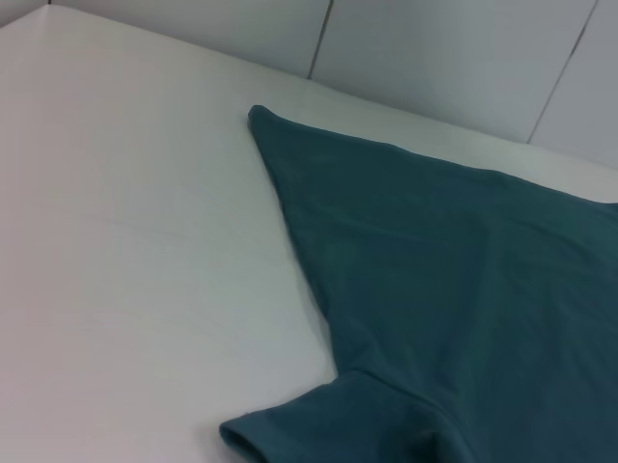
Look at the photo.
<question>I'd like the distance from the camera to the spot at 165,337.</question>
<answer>Approximately 282 mm.</answer>
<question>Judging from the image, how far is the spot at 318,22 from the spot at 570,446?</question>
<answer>Approximately 730 mm.</answer>
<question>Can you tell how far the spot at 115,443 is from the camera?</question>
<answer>Approximately 221 mm.</answer>
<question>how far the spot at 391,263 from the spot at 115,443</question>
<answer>Approximately 250 mm.</answer>
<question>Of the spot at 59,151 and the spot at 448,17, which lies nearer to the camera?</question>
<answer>The spot at 59,151.</answer>
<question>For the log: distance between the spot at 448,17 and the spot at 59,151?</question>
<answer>Approximately 674 mm.</answer>
